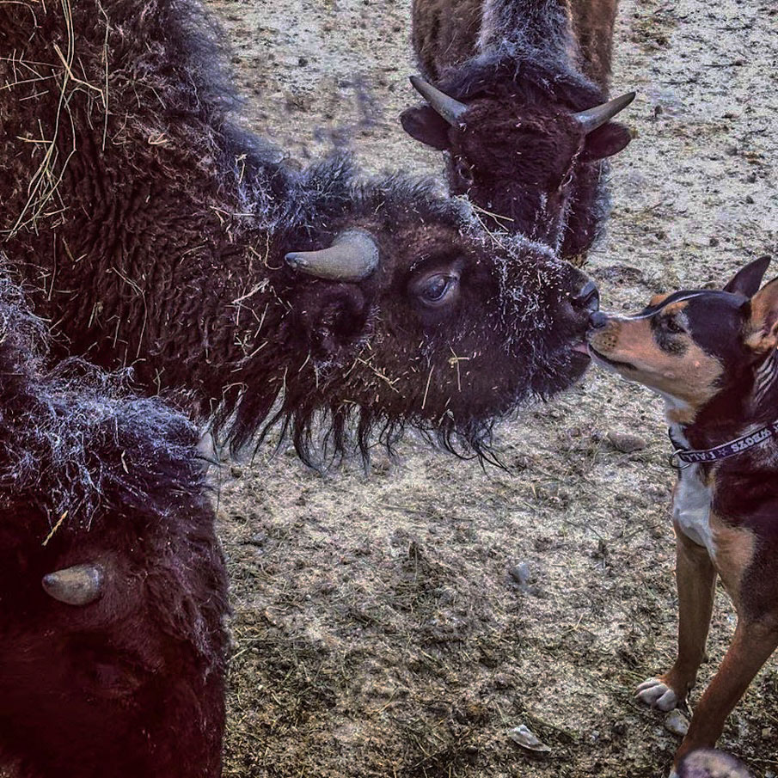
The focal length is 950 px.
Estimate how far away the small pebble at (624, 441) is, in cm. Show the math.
Edge pixels: (607, 440), (646, 445)
Real size ≈ 19.9 cm
Apparent size = √((646 − 607)² + (445 − 440)²) = 39 px
Depth = focal length × real size ÷ apparent size = 950 × 19.9 ÷ 39 = 484.7 cm
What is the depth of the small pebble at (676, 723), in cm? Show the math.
Edge pixels: (677, 708), (677, 736)
Real size ≈ 10.2 cm
Apparent size = 736 − 708 = 28 px
Depth = focal length × real size ÷ apparent size = 950 × 10.2 ÷ 28 = 346.1 cm
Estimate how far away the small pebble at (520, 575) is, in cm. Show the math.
Edge pixels: (521, 561), (521, 585)
Real size ≈ 10.1 cm
Apparent size = 585 − 561 = 24 px
Depth = focal length × real size ÷ apparent size = 950 × 10.1 ÷ 24 = 399.8 cm
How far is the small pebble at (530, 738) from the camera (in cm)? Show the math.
Edge pixels: (515, 726), (546, 753)
Real size ≈ 14.7 cm
Apparent size = √((546 − 515)² + (753 − 726)²) = 41 px
Depth = focal length × real size ÷ apparent size = 950 × 14.7 ÷ 41 = 340.6 cm
